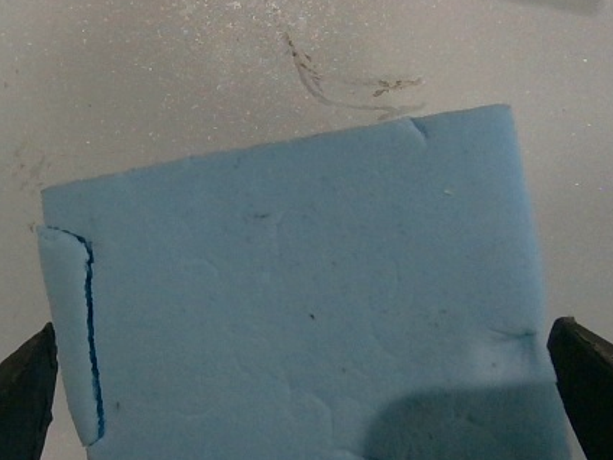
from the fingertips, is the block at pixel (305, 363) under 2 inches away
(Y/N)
Y
